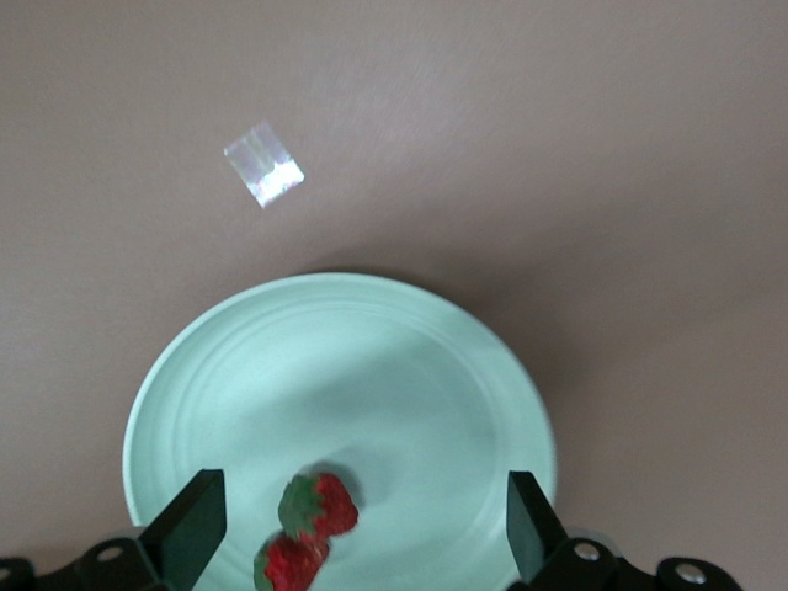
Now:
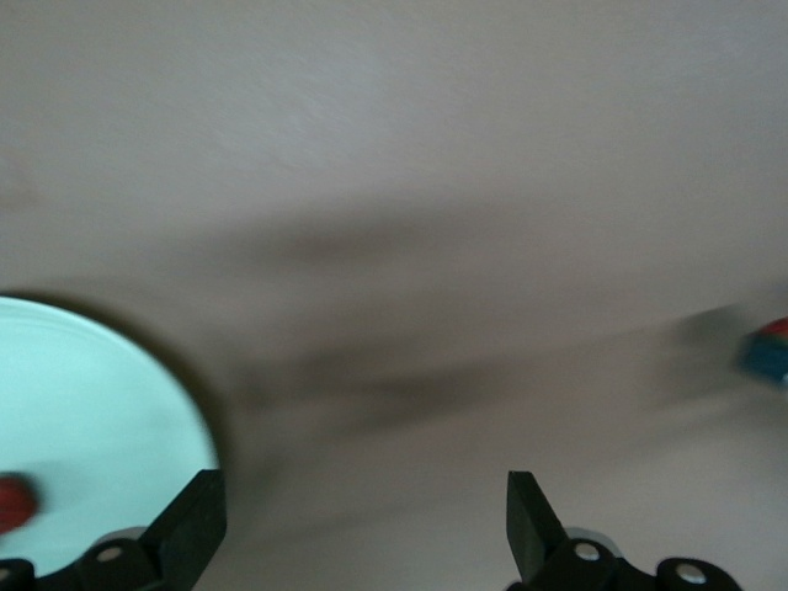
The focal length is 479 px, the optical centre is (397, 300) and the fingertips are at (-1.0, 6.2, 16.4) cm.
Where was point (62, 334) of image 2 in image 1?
[367, 306]
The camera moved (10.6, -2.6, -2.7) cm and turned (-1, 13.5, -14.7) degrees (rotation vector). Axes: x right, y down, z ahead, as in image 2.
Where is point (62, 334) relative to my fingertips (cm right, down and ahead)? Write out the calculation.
In image 1: (367, 306)
Lens distortion: small
Without the rotation = (367, 306) rotated by (1, -13.5, 14.7) degrees = (252, 275)
Parallax in x = 252 - 62 = 190 px
Pixels from centre = 252 - 397 = -145 px
Depth = (focal length * move right - pixels from centre * move ahead) / parallax = (479 * 10.6 - (-145) * (-2.7)) / 190 = (5077.4 - 391.5) / 190 = 4685.9 / 190 = 24.7 cm
Right of the camera ≈ -17.5 cm
Down from the camera ≈ 1.7 cm
Offset = (right, down, depth) - fingertips = (-17.5, 1.7, 24.7) - (-1.0, 6.2, 16.4) = (-16.5, -4.5, 8.3) cm
Between the fingers? no
